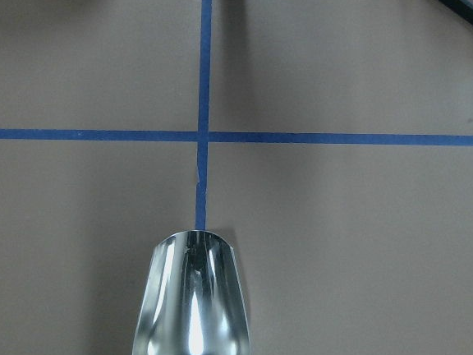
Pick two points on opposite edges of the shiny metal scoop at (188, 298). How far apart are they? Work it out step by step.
Actual span ≈ 8.7 cm
Edge pixels: (144, 298), (242, 298)
Span in pixels = 242 - 144 = 98 px
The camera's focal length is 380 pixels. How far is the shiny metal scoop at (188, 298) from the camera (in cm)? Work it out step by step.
Depth = focal length × actual span / span in pixels = 380 × 8.7 / 98 = 33.7 cm
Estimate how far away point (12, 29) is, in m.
0.372
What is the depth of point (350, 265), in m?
0.358
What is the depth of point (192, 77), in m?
0.370
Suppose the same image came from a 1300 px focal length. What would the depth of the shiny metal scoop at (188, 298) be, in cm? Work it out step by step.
Depth = focal length × actual span / span in pixels = 1300 × 8.7 / 98 = 115.4 cm
